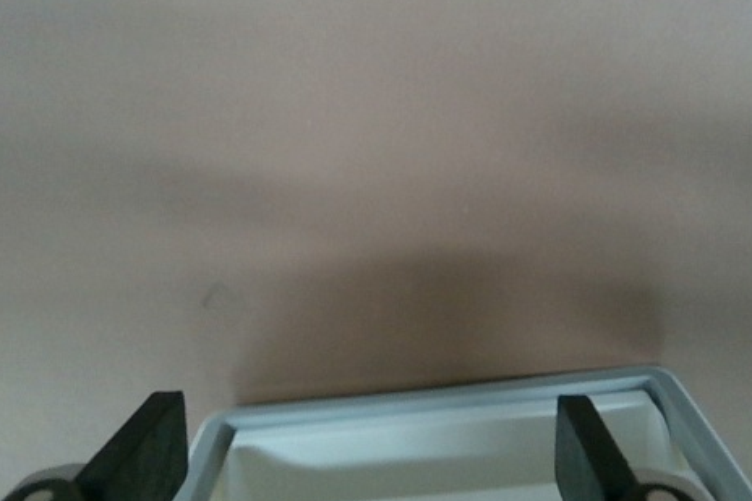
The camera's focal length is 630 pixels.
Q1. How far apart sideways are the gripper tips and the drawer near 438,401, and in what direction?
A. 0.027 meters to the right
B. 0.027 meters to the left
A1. A

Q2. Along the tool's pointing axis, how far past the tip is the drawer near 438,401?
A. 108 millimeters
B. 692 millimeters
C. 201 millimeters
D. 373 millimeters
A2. C

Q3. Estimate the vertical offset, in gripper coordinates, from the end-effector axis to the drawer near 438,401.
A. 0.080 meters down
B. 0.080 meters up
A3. A

